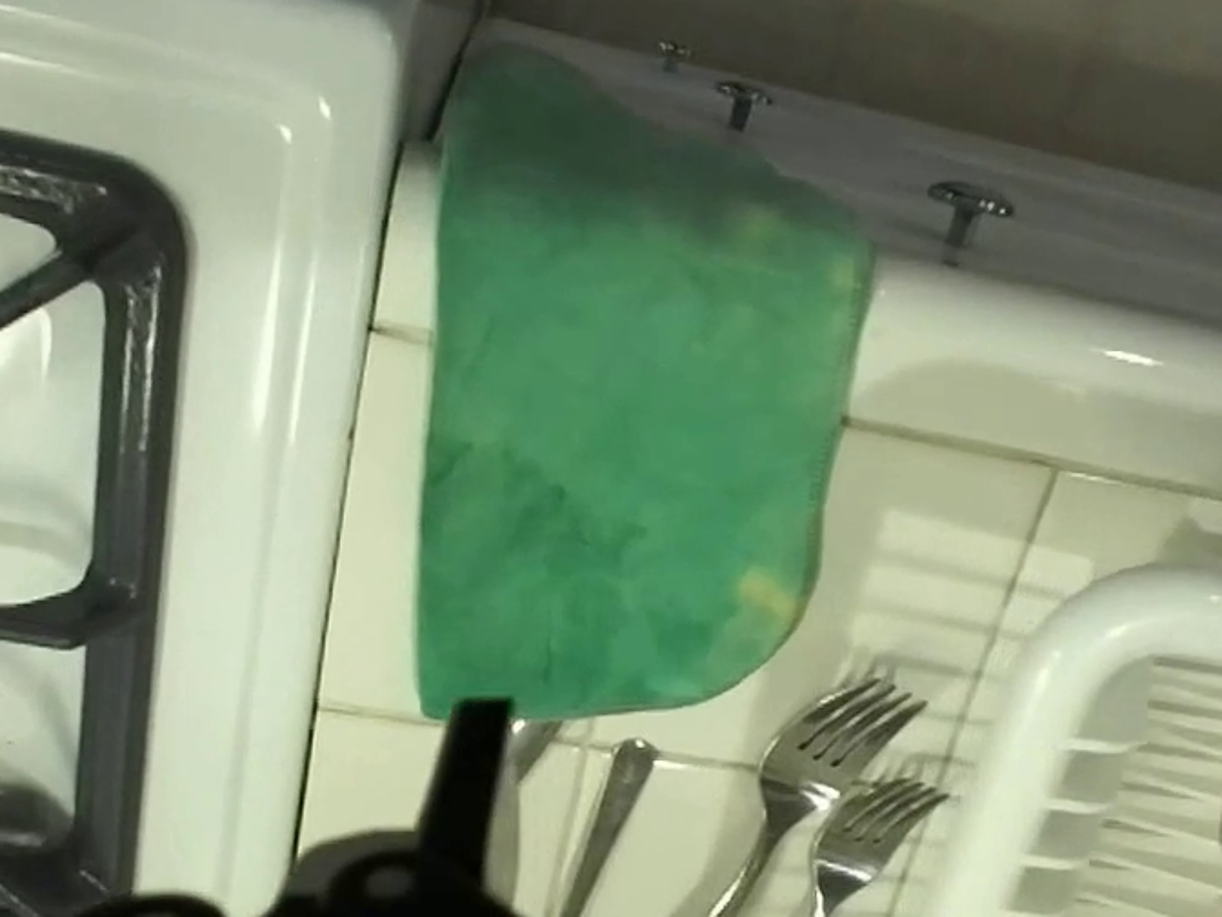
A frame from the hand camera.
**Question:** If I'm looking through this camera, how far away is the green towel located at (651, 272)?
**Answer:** ~33.3 cm.

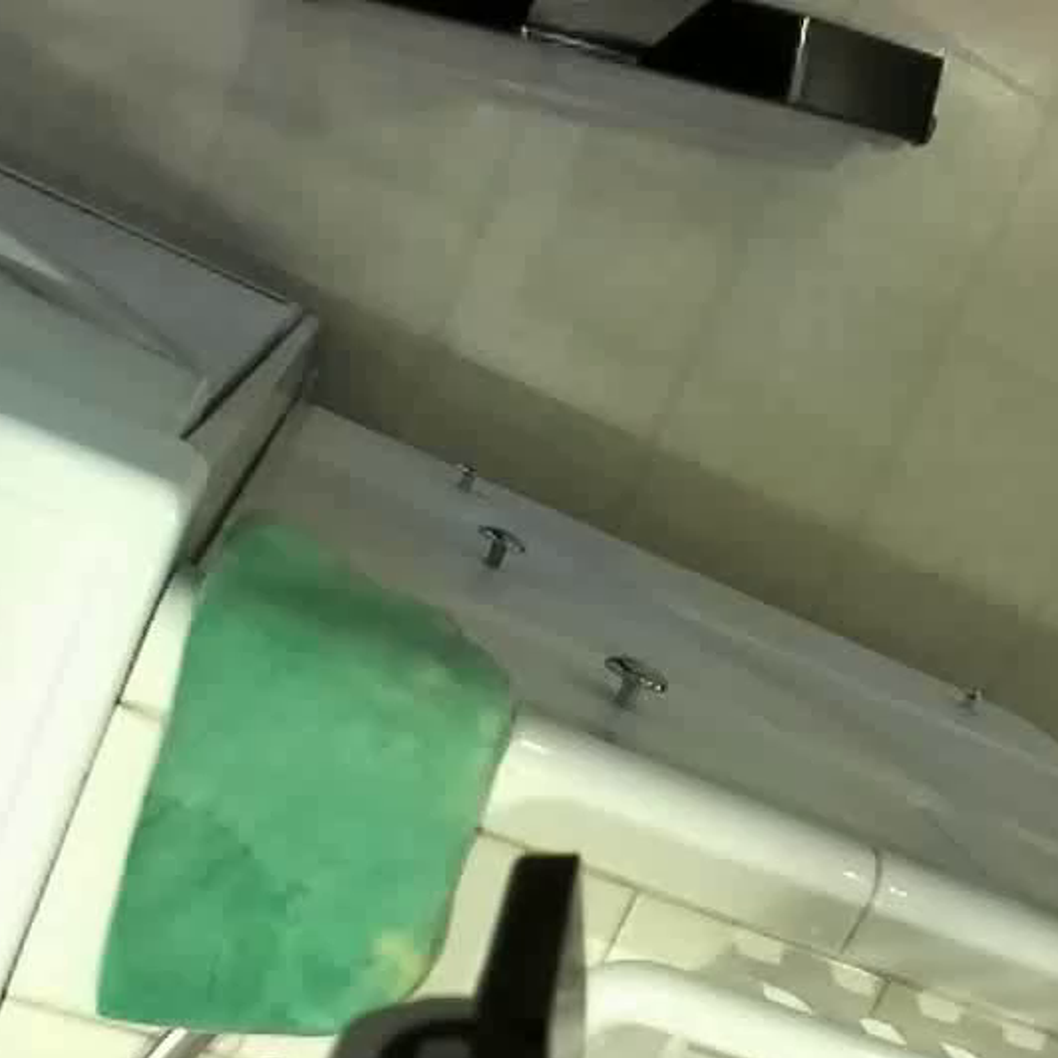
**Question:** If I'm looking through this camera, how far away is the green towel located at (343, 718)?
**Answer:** ~49.1 cm.

